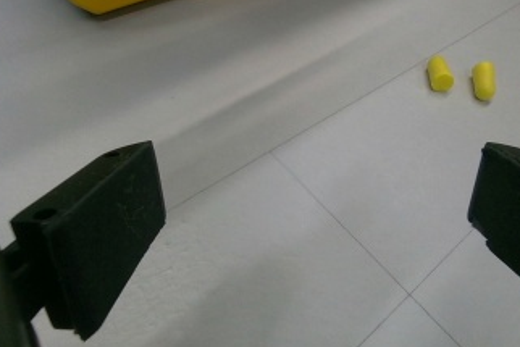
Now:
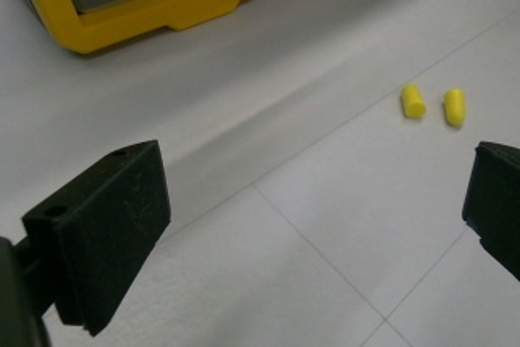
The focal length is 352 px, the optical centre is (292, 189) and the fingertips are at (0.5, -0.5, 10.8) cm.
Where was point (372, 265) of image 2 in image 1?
[396, 238]
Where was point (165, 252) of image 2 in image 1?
[179, 217]
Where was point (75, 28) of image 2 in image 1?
out of view
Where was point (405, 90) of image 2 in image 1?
[431, 63]
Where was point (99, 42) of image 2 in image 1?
[113, 3]
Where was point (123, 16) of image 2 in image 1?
out of view
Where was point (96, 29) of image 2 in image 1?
out of view
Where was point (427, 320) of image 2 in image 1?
[452, 296]
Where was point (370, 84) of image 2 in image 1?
[395, 56]
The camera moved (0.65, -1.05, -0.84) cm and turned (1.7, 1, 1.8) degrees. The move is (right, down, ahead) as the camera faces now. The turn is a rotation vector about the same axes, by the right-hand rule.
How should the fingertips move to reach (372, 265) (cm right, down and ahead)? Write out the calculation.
Match in image 1: (396, 238)
Lens distortion: small
Corrected for the turn = (396, 238) rotated by (-1.7, -1, -1.8) degrees = (391, 245)
Shift in y = 245 - 265 = -20 px
Pixels from centre = 245 - 189 = 56 px
Depth = (focal length * move down - pixels from centre * move ahead) / shift = (352 * (-1.05) - 56 * (-0.84)) / (-20) = (-369.6 - (-47.04)) / (-20) = -322.56 / (-20) = 16.1 cm
Right of the camera = (x - centre x) * depth / focal length = (372 - 292) * 16.1 / 352 = 3.7 cm
Down from the camera = (y - centre y) * depth / focal length = (265 - 189) * 16.1 / 352 = 3.5 cm
Offset = (right, down, depth) - fingertips = (3.7, 3.5, 16.1) - (0.5, -0.5, 10.8) = (3.2, 4.0, 5.3) cm
Between the fingers? no
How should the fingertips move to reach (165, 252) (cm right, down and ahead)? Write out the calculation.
Match in image 1: (179, 217)
Lens distortion: small
Corrected for the turn = (179, 217) rotated by (-1.7, -1, -1.8) degrees = (173, 231)
Shift in y = 231 - 252 = -21 px
Pixels from centre = 231 - 189 = 42 px
Depth = (focal length * move down - pixels from centre * move ahead) / shift = (352 * (-1.05) - 42 * (-0.84)) / (-21) = (-369.6 - (-35.28)) / (-21) = -334.32 / (-21) = 15.9 cm
Right of the camera = (x - centre x) * depth / focal length = (165 - 292) * 15.9 / 352 = -5.7 cm
Down from the camera = (y - centre y) * depth / focal length = (252 - 189) * 15.9 / 352 = 2.8 cm
Offset = (right, down, depth) - fingertips = (-5.7, 2.8, 15.9) - (0.5, -0.5, 10.8) = (-6.2, 3.3, 5.1) cm
Between the fingers? no
